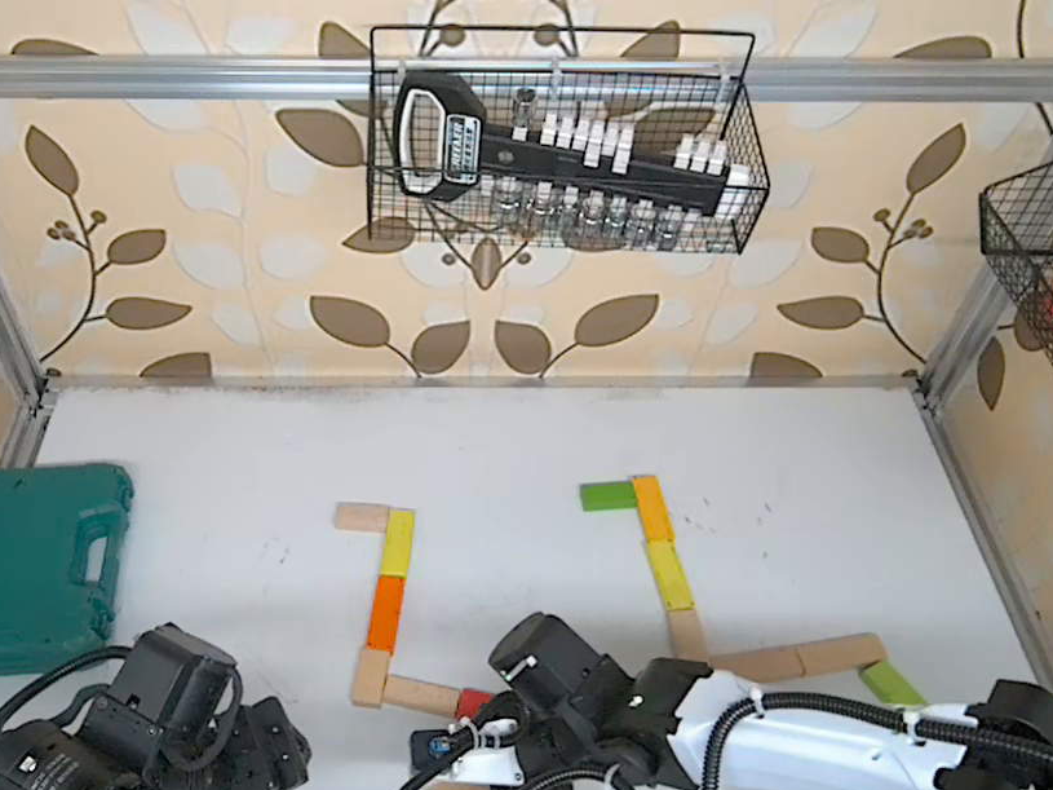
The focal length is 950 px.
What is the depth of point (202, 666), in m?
0.577
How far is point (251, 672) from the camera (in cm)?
97.6
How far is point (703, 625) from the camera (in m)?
1.003
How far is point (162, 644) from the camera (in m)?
0.564
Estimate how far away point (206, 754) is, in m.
0.588
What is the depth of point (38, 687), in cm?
70.1
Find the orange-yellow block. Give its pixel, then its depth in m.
(650, 495), 1.101 m
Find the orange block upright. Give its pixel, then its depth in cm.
(383, 626), 100.6 cm
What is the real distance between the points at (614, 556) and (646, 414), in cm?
23.3
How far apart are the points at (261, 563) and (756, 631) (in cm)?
53.7
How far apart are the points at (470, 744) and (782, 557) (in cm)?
50.3
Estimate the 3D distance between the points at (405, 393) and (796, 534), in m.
0.503
